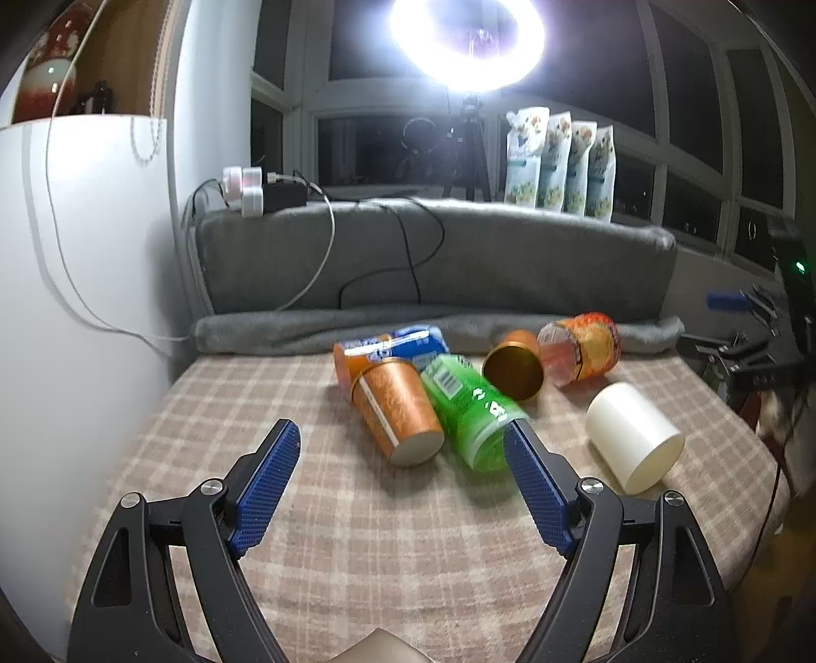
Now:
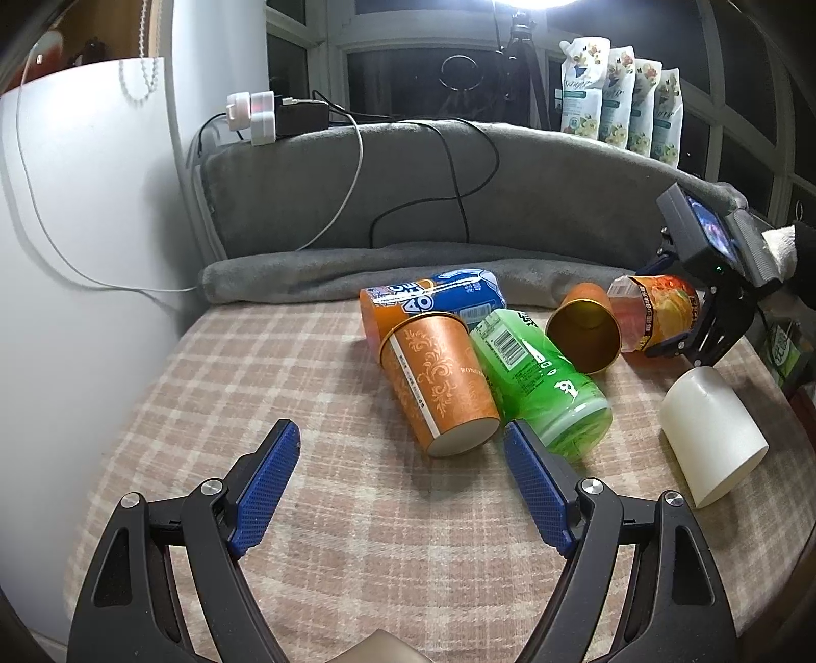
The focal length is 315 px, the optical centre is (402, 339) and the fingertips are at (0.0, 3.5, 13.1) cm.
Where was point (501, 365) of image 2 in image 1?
[443, 396]
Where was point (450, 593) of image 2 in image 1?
[417, 563]
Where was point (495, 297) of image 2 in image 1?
[441, 347]
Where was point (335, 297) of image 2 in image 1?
[311, 351]
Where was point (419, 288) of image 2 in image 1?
[380, 342]
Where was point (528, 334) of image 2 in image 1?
[465, 373]
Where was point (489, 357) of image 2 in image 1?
[434, 390]
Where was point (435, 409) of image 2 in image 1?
[395, 426]
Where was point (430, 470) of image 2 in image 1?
[394, 477]
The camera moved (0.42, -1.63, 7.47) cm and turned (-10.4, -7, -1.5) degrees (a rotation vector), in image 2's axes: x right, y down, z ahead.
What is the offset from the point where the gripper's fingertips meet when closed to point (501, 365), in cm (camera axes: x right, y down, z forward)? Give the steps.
Match in image 1: (443, 396)
Lens distortion: small
Without the rotation = (443, 396) rotated by (10.4, 7, 1.5) degrees = (481, 340)
Shift in y = 340 − 365 = -25 px
Pixels from centre = 340 − 339 = 1 px
Depth = (focal length × move down − pixels from centre × move ahead) ÷ shift = (315 × (-1.63) − 1 × 7.47) ÷ (-25) = (-513.45 − 7.47) ÷ (-25) = -520.92 ÷ (-25) = 20.8 cm
Right of the camera ≈ 6.8 cm
Down from the camera ≈ 1.8 cm
Offset = (right, down, depth) − fingertips = (6.8, 1.8, 20.8) − (0.0, 3.5, 13.1) = (6.8, -1.7, 7.7) cm
Between the fingers? no
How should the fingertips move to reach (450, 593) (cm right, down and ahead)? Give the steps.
Match in image 1: (417, 563)
Lens distortion: too large to triangulate
Depth by eye ≈ 13.1 cm
Right of the camera ≈ 2.7 cm
Down from the camera ≈ 14.1 cm
Offset = (right, down, depth) − fingertips = (2.7, 14.1, 13.1) − (0.0, 3.5, 13.1) = (2.7, 10.6, 0.0) cm
Between the fingers? no
